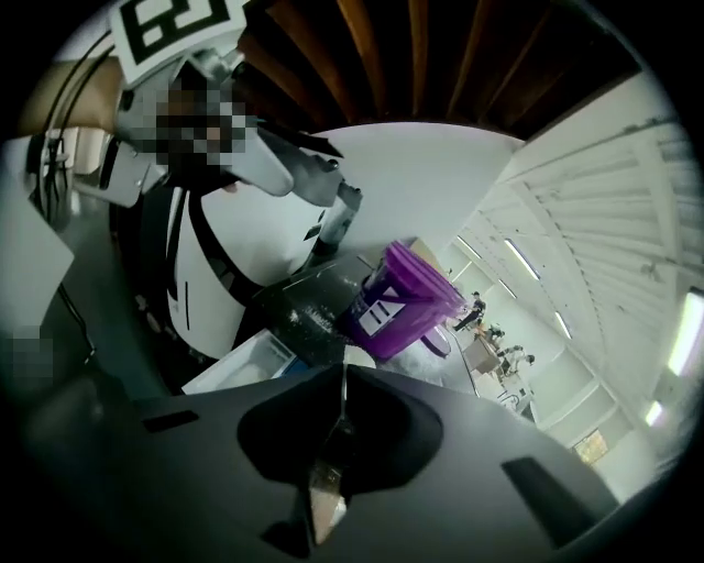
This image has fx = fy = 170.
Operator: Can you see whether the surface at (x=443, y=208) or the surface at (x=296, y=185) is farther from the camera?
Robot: I'd go with the surface at (x=443, y=208).
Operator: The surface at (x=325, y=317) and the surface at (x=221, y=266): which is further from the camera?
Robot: The surface at (x=221, y=266) is farther.
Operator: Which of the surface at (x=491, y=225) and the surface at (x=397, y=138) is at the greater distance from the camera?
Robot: I'd go with the surface at (x=491, y=225).
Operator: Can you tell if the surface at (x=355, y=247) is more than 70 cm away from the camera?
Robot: Yes
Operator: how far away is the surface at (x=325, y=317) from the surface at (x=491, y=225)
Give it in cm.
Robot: My estimate is 436.6 cm.
